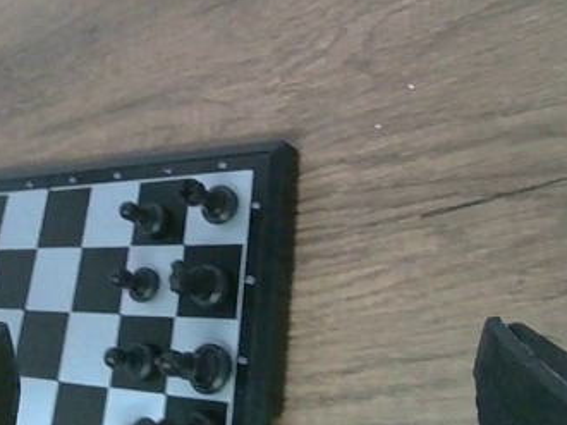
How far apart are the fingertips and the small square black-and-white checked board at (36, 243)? 11.0 inches
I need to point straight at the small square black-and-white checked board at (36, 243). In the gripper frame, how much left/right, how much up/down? left by 4.3 inches; down by 5.3 inches
